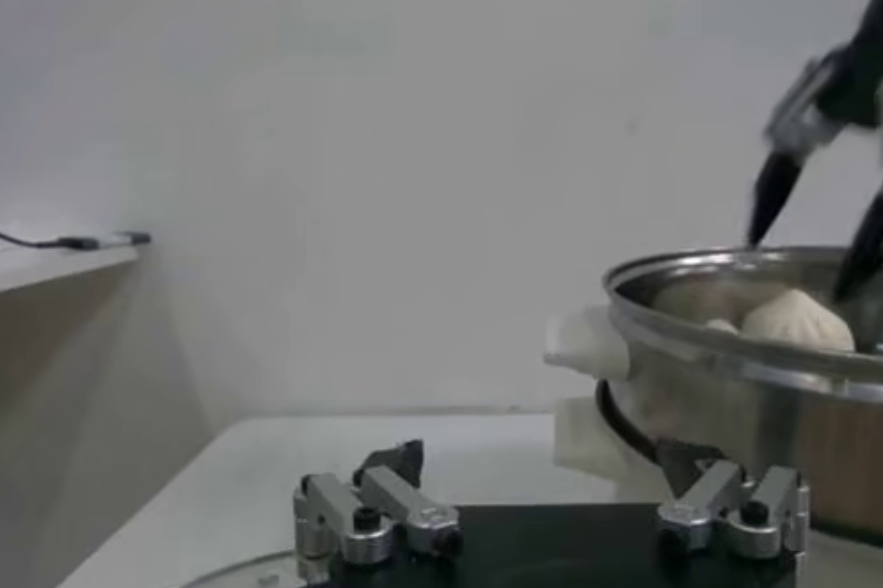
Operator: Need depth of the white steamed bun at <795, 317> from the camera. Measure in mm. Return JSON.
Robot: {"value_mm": 386}
